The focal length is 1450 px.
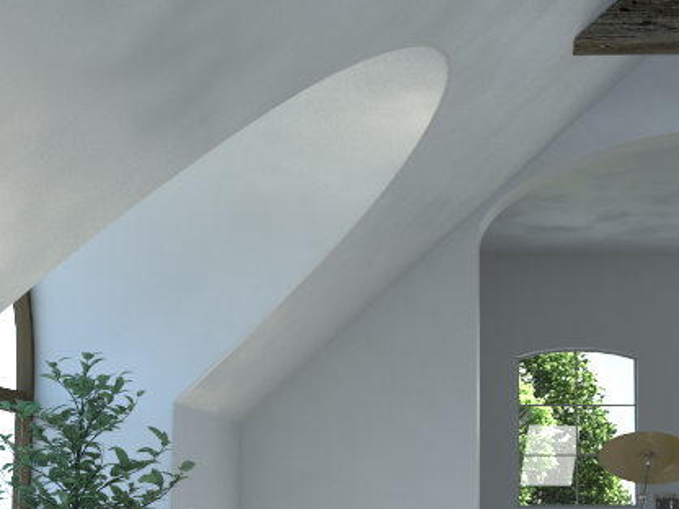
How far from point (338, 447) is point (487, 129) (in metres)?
1.70

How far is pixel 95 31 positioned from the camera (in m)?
2.63

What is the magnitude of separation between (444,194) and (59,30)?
10.6 ft

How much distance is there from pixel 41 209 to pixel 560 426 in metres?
8.70

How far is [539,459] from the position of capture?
11.3m

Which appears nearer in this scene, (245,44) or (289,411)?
(245,44)

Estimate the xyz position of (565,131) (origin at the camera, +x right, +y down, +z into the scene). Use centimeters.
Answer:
(100, -55, 636)

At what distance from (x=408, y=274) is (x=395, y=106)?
72.0 inches

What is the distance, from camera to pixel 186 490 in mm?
5325

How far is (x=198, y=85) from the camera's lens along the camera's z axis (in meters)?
3.12

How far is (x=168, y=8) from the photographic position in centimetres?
275

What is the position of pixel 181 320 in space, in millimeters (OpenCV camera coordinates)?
(-547, 235, 5193)

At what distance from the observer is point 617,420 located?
444 inches

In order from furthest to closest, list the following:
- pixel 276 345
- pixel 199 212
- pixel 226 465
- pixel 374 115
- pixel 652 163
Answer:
1. pixel 652 163
2. pixel 226 465
3. pixel 276 345
4. pixel 199 212
5. pixel 374 115

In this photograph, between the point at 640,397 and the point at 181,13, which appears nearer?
the point at 181,13

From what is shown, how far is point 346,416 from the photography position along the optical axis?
6.27 metres

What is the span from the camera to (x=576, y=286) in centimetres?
1139

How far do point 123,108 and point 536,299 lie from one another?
8.71 metres

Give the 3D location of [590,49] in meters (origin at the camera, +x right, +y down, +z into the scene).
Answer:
(0.91, -0.75, 5.26)

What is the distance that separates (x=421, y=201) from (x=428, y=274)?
93 centimetres

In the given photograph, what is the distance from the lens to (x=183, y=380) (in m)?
5.19

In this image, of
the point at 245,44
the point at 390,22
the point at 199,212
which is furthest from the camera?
the point at 199,212

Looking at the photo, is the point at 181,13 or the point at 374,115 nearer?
the point at 181,13
